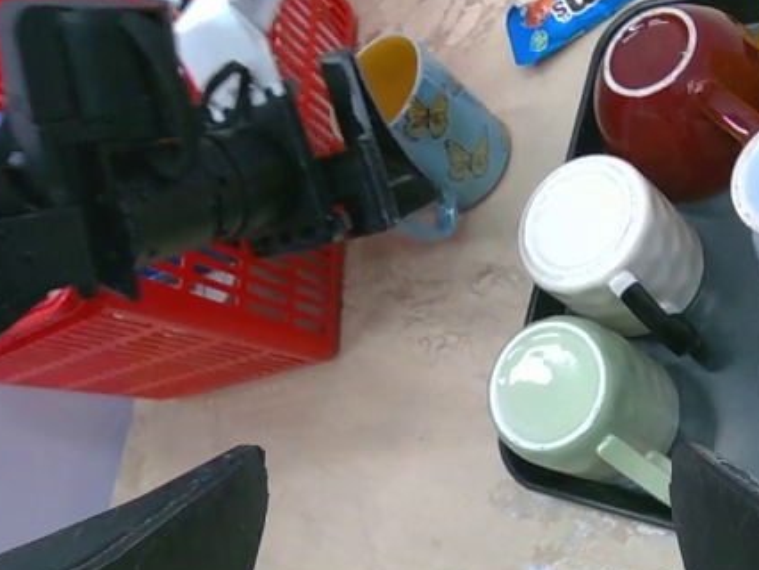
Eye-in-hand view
Prompt: To slide the pale green ceramic mug at [583, 405] to the horizontal centre of the photo, which way should it move, right or left?
Response: left

Prompt: If the gripper pushed the pale green ceramic mug at [583, 405] sideways away from itself, which way would the pale green ceramic mug at [583, 405] slide, left or right, from the camera's view?
Response: right

Prompt: In pixel coordinates with the origin at the top-left and y increasing downward, which has the larger y value: the red mug at [681, 97] or the pale green ceramic mug at [583, 405]?
Response: the pale green ceramic mug

